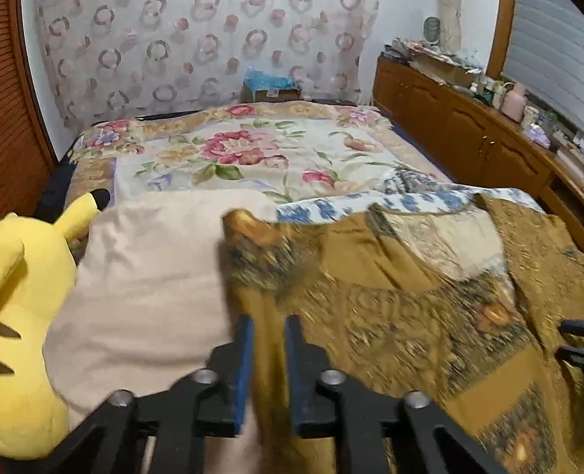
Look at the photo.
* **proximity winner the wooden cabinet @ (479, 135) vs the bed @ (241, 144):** The bed.
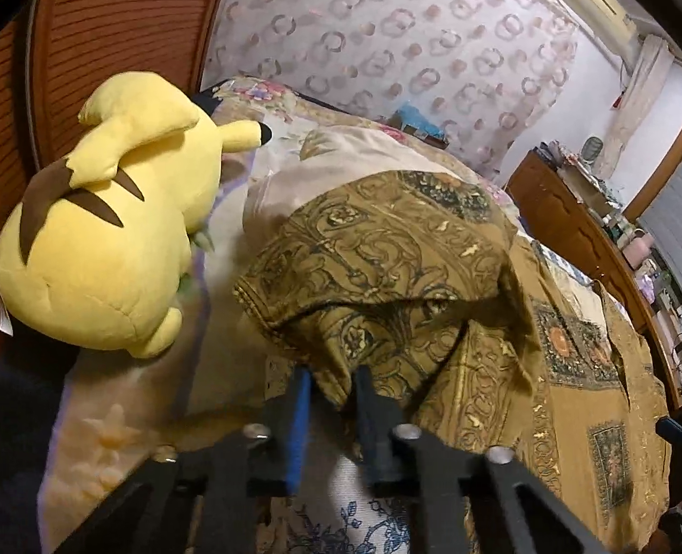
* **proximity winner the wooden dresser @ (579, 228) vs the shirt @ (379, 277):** The shirt.
